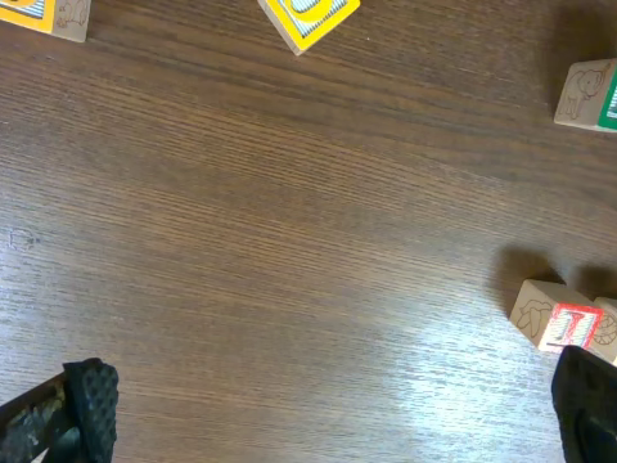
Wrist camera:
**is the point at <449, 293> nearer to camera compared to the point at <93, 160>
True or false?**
false

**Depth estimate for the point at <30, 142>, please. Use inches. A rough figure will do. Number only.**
8

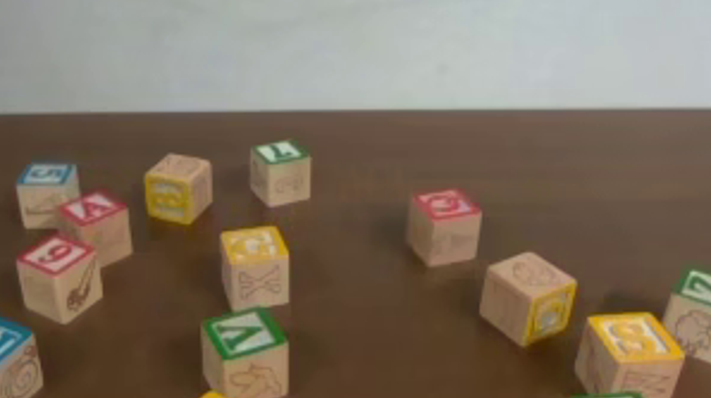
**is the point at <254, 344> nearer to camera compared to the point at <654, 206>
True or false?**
true

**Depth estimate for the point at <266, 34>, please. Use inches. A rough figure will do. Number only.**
23

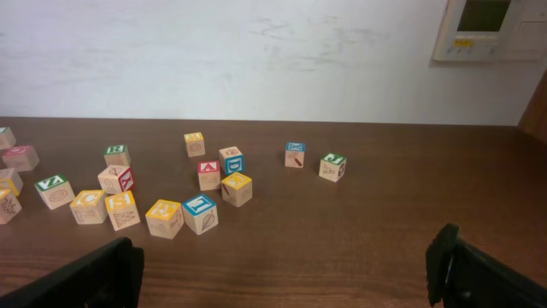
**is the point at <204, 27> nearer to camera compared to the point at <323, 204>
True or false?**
false

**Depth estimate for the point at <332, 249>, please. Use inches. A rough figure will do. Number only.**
12

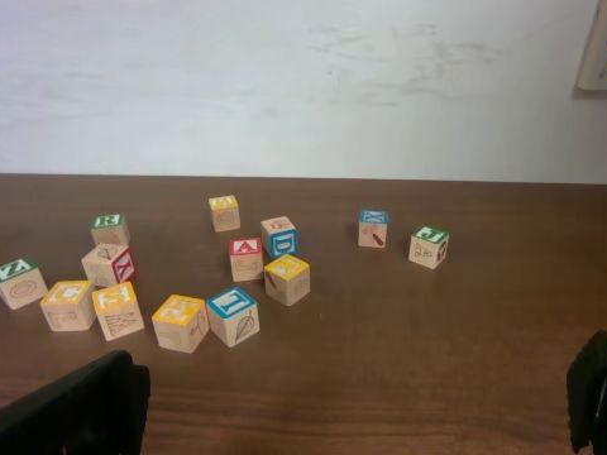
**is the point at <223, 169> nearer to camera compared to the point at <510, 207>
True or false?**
false

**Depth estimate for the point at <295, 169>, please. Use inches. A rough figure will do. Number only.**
25

